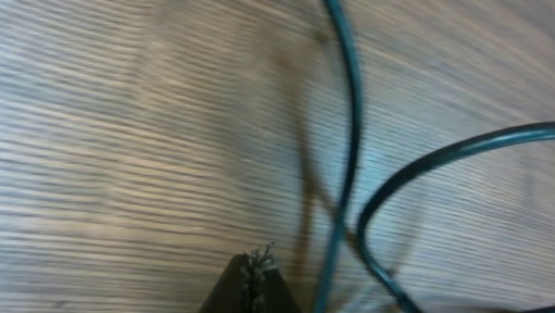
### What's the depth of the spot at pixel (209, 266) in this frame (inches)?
Approximately 5.7 inches.

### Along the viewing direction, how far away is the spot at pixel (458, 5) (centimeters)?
Close to 16.2 centimeters.

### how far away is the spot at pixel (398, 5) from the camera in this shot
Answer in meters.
Roughly 0.149 meters.

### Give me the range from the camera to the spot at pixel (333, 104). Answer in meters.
Around 0.149 meters.

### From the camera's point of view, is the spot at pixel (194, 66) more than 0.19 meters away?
nope

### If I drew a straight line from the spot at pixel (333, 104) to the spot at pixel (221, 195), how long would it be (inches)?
approx 2.4 inches

